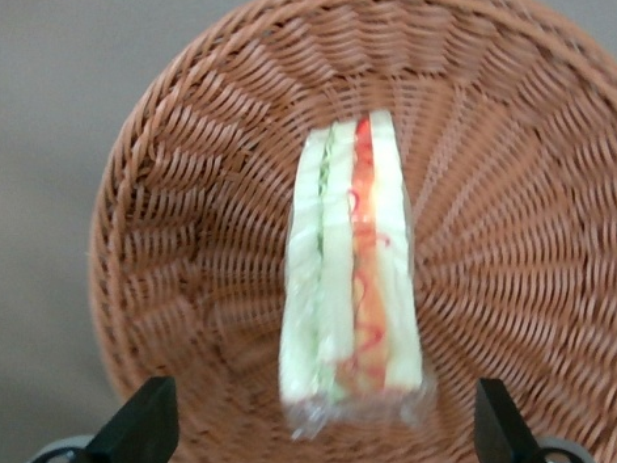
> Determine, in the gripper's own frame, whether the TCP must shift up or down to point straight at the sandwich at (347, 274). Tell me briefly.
Move up.
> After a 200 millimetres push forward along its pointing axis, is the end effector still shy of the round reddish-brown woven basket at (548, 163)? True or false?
False
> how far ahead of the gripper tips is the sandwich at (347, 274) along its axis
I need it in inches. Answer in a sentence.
For the fingertips to be even with the sandwich at (347, 274), the arm must advance 1.5 inches.
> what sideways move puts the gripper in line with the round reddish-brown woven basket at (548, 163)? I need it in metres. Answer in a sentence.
To line the gripper up with the round reddish-brown woven basket at (548, 163), it needs to move 0.113 metres right.
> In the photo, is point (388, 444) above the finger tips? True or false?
False.
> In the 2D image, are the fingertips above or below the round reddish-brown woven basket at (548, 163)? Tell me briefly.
The fingertips appear below the round reddish-brown woven basket at (548, 163) in the 2D image.
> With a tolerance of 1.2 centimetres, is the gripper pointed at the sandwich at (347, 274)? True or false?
False
